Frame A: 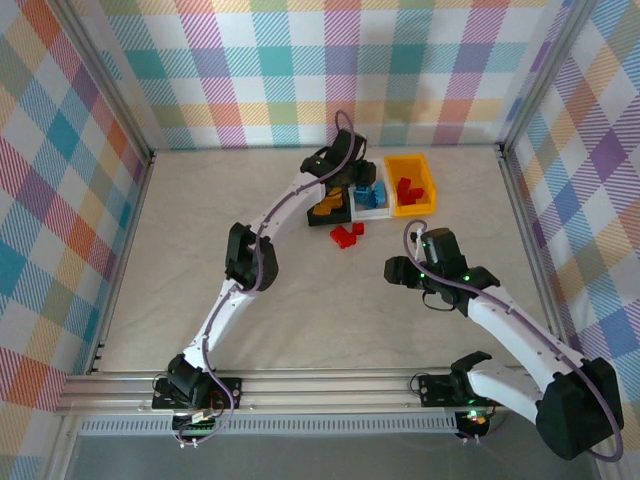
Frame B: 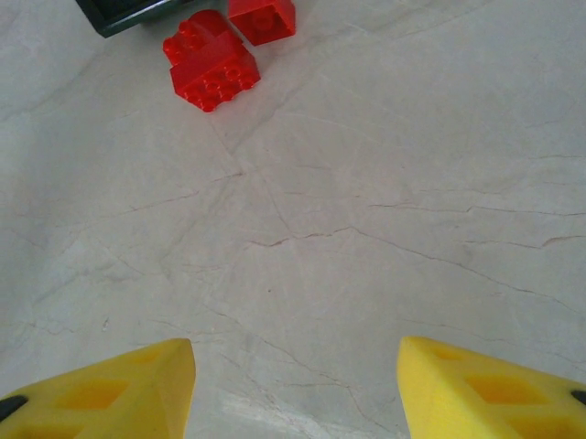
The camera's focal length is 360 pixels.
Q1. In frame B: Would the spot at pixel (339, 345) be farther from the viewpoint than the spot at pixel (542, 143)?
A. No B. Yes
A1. B

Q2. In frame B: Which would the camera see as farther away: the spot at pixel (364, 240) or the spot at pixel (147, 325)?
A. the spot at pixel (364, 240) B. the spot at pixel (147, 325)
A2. B

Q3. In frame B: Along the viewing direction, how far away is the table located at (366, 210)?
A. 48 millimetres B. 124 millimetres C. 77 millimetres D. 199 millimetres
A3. D

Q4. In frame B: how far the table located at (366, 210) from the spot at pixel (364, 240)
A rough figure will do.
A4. 16 millimetres

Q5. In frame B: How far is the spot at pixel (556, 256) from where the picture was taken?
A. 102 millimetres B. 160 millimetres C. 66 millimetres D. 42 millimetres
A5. B

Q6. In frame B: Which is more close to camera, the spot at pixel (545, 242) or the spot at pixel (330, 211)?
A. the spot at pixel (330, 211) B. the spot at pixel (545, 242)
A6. B

